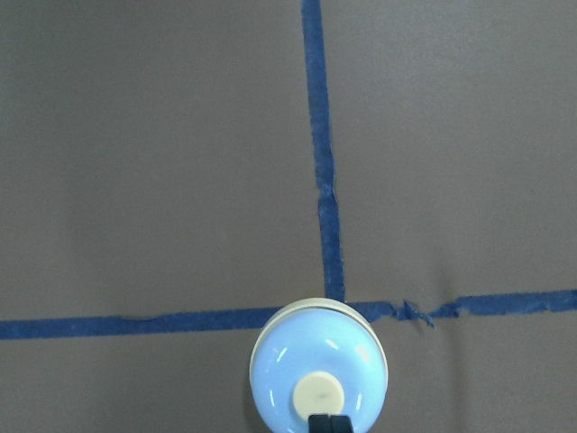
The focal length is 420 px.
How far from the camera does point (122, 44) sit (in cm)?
21.8

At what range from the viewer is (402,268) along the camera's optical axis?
8.02 inches

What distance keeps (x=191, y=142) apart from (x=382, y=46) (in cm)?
10.8

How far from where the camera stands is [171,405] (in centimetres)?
20.8

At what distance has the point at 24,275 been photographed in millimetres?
216

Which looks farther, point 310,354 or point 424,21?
point 424,21

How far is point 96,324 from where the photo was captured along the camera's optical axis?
0.21 meters

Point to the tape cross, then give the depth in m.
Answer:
(332, 261), 0.206 m

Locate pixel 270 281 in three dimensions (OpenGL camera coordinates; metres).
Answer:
(-0.009, -0.033, -0.208)

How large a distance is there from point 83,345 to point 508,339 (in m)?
0.21

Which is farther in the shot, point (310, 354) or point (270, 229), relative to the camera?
point (270, 229)

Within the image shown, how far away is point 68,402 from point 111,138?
0.449ft

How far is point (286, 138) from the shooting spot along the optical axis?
211mm

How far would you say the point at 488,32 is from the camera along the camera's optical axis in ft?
0.68

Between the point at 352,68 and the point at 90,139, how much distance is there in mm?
140

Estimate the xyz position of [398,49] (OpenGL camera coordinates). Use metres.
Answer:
(0.054, 0.083, -0.209)

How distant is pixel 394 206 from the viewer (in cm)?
20.5
